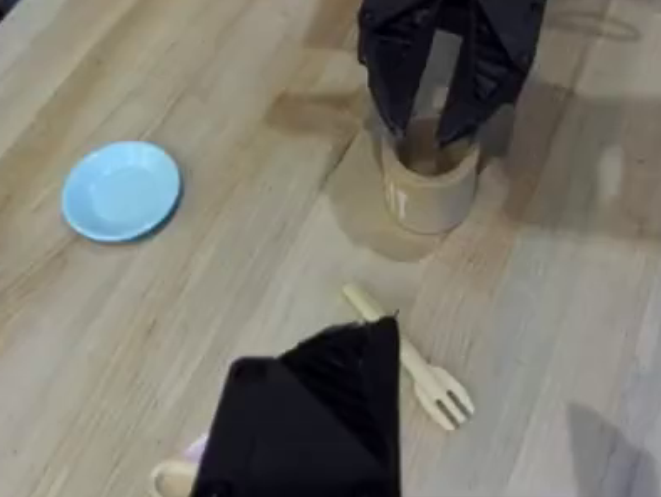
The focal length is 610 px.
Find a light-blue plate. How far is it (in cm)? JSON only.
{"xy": [124, 183], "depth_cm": 42.4}
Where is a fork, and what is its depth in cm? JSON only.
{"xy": [442, 393], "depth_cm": 36.0}
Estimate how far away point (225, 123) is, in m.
0.450
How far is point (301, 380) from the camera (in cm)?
13.9
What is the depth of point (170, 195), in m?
0.415
